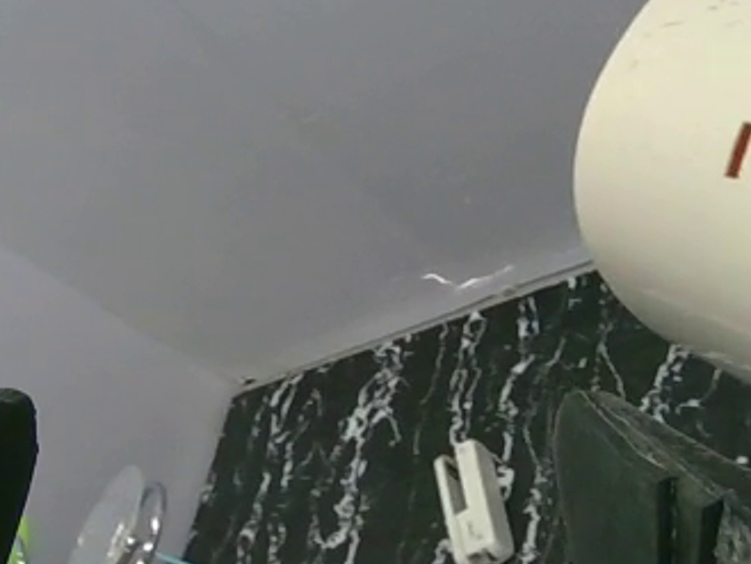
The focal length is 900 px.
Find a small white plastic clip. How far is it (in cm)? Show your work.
Pixel: (480, 530)
Endpoints: (447, 514), (502, 500)
Size in the image = √((502 − 447)² + (514 − 500)²) = 57 px
Real size ≈ 4.2 cm
Distance from the camera = focal length × real size ÷ size in the image = 900 × 4.2 ÷ 57 = 66.3 cm
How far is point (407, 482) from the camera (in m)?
0.768
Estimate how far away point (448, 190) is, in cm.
75.4
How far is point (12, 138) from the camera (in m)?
0.829
